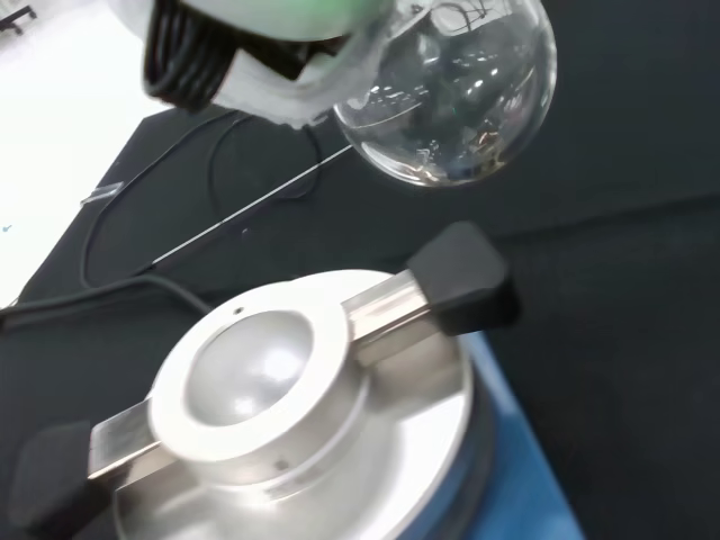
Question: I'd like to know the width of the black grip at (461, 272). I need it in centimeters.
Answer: 2.8 cm.

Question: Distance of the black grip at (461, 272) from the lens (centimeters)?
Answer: 23.2 cm.

